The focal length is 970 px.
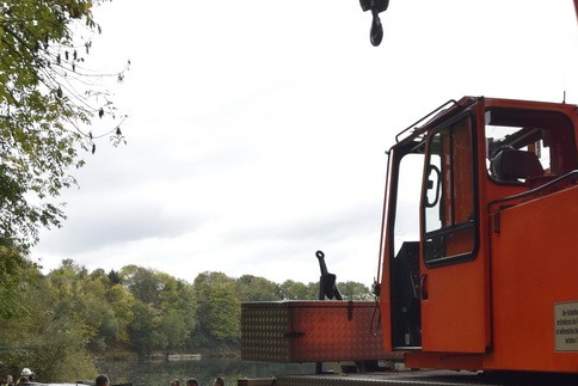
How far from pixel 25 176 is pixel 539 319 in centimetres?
1467

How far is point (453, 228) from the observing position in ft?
19.8

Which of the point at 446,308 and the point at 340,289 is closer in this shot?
the point at 446,308

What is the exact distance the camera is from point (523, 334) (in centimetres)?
521

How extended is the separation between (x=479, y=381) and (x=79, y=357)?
101 feet

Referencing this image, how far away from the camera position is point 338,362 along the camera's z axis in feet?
26.6

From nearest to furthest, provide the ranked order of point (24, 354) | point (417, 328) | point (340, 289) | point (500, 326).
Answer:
point (500, 326)
point (417, 328)
point (340, 289)
point (24, 354)

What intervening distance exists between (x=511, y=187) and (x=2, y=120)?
11.1m

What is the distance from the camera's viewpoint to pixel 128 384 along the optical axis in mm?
16992

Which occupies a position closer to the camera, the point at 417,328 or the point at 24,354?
the point at 417,328

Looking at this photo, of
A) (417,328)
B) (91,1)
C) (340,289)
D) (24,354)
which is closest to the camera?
(417,328)

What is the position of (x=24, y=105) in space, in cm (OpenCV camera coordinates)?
(-392, -128, 1500)

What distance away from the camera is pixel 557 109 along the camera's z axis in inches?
263

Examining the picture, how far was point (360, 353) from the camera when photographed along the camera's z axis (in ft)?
26.3

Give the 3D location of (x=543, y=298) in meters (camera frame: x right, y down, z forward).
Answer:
(1.35, 0.56, 5.05)

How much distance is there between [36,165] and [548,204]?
559 inches

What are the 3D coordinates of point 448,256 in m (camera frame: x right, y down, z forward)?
(1.00, 0.40, 6.04)

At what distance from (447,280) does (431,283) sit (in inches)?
8.6

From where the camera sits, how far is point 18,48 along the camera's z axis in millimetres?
13079

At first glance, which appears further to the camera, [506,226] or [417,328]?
[417,328]

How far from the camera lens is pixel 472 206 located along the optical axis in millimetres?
5801

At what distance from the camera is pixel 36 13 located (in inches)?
542

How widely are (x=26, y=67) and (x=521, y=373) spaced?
9141mm
